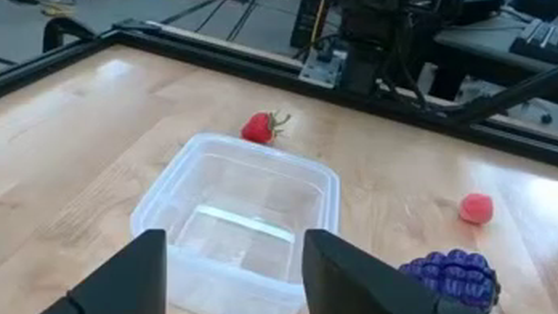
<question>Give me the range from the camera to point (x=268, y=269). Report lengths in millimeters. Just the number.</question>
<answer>375</answer>
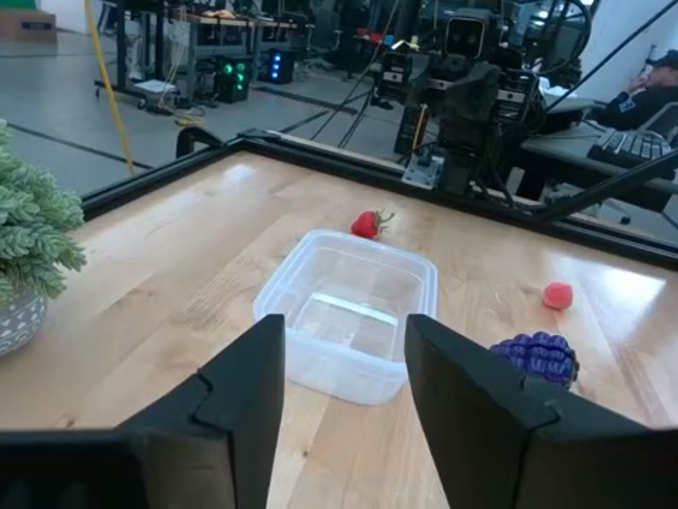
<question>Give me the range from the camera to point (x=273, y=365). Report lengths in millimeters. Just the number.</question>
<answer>84</answer>
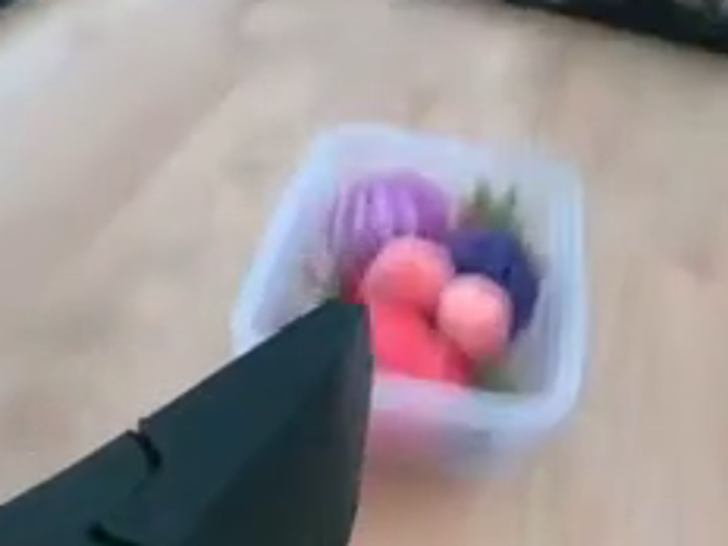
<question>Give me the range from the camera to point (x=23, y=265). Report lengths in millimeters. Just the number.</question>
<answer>446</answer>
